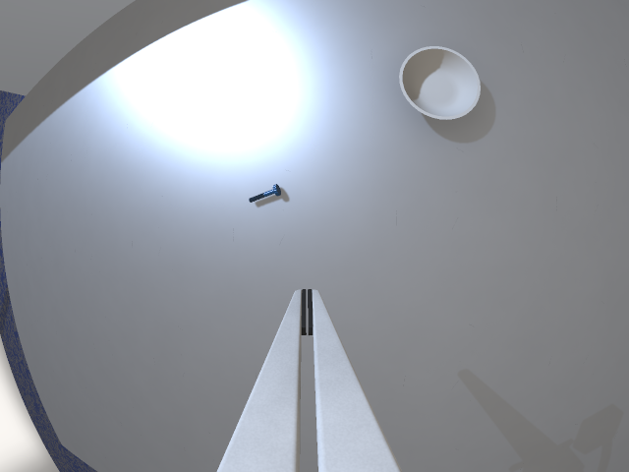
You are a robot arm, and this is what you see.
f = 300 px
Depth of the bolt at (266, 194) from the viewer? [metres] around 0.294 m
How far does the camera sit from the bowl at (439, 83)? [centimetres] around 24.6 cm
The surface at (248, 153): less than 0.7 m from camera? yep
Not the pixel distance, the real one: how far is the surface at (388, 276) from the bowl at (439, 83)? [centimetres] around 19.7 cm
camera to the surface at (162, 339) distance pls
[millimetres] around 358 mm
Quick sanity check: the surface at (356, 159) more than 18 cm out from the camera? yep
